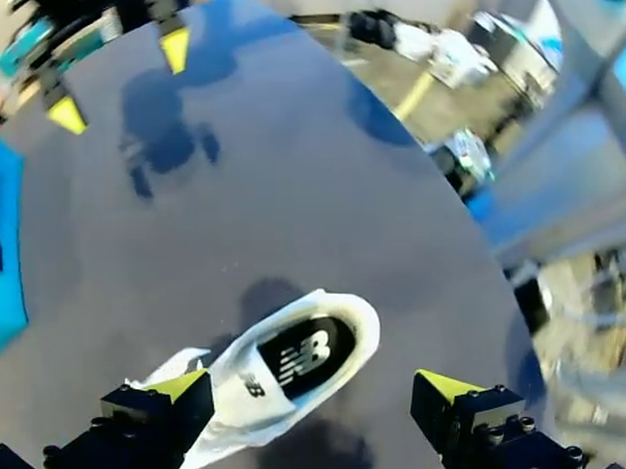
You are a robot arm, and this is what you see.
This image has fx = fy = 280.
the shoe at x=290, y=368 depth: 226mm.
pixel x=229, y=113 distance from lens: 375mm.
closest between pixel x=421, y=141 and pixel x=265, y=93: Pixel x=265, y=93.
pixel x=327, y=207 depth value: 331mm.
